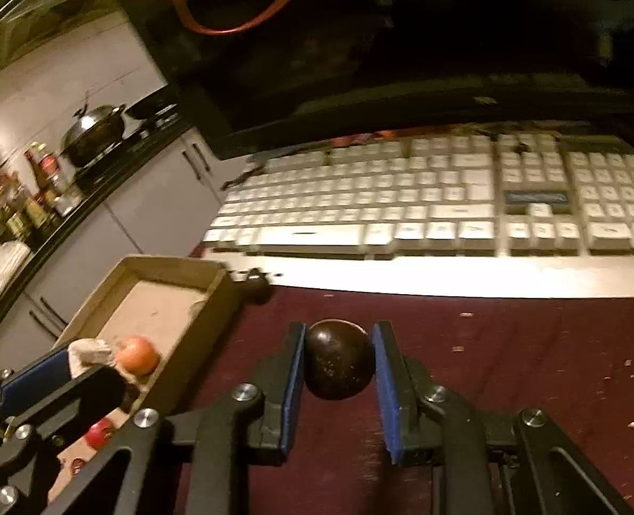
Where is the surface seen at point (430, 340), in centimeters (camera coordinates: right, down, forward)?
(7.0, 5.2, 18.9)

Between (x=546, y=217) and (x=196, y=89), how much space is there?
0.396 metres

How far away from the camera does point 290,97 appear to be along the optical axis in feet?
1.064

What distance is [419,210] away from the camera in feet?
0.783

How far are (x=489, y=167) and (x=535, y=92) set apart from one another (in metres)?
0.092

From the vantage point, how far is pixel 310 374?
0.361 feet

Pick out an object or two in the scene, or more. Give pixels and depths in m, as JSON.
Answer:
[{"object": "dark round fruit", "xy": [340, 361], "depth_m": 0.107}]

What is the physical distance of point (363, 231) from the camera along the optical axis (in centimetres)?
25.1

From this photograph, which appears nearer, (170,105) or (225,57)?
(225,57)

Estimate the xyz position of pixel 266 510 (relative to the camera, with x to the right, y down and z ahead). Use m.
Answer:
(-0.031, 0.142, 0.142)

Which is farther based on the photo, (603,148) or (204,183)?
(204,183)

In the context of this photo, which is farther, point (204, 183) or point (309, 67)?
point (204, 183)

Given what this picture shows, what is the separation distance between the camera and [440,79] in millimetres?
250

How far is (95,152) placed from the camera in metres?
0.978

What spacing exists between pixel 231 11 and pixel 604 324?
0.409 metres

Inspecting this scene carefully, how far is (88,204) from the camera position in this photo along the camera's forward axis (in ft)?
2.643

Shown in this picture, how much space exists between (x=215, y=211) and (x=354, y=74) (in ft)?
3.458

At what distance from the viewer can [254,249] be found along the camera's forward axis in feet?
0.999
